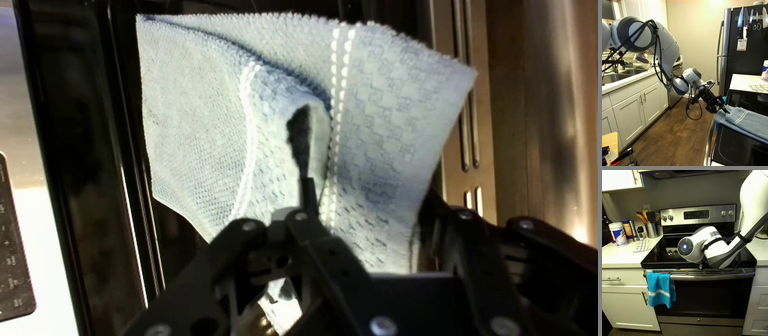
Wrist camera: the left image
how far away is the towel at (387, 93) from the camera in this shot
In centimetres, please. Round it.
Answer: The towel at (387, 93) is at a depth of 15 cm.
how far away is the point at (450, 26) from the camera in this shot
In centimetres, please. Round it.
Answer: The point at (450, 26) is at a depth of 20 cm.
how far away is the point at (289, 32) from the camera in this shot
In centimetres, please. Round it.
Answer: The point at (289, 32) is at a depth of 19 cm.
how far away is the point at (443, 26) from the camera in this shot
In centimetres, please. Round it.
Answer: The point at (443, 26) is at a depth of 20 cm.
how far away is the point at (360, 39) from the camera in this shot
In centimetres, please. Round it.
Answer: The point at (360, 39) is at a depth of 15 cm.
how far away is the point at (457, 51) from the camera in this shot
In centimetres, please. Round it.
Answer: The point at (457, 51) is at a depth of 21 cm.
